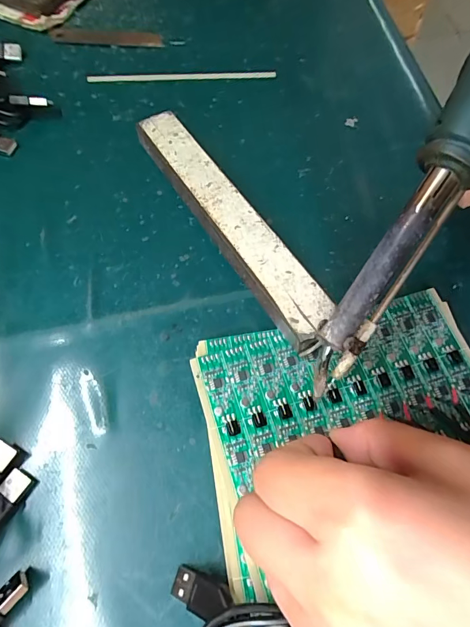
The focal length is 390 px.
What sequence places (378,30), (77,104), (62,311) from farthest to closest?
(378,30) > (77,104) > (62,311)

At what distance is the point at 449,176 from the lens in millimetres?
158

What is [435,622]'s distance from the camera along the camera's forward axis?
9.4 centimetres

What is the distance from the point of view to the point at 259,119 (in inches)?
11.89

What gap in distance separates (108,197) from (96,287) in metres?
0.071

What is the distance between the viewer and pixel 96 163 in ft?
0.932

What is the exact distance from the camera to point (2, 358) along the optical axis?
0.726 ft

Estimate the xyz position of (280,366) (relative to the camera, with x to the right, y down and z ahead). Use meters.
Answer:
(0.024, 0.028, 0.205)

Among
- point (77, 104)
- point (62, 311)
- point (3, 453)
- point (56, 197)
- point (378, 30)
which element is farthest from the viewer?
point (378, 30)

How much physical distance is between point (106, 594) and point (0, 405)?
0.110 meters

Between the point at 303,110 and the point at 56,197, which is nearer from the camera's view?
the point at 56,197

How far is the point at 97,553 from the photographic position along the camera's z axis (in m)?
0.184

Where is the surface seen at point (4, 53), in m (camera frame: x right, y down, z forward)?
(-0.187, -0.211, 0.321)

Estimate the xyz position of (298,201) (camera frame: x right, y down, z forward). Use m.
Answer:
(0.044, -0.077, 0.275)

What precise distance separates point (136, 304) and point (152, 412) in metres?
0.067

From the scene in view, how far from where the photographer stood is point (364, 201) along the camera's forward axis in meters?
0.275

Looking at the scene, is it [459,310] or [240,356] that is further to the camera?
[459,310]

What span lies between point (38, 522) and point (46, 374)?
75mm

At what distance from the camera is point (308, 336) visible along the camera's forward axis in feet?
0.634

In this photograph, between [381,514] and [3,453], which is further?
[3,453]

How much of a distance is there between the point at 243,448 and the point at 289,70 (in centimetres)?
30.1

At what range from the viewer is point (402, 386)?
0.201 meters

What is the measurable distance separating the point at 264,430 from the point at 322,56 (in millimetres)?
316
